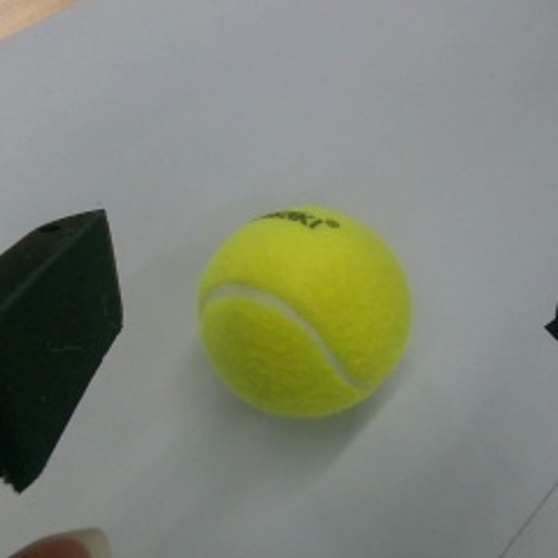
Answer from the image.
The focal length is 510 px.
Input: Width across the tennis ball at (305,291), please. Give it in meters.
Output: 0.061 m
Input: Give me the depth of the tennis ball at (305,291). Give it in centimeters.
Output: 13.2 cm
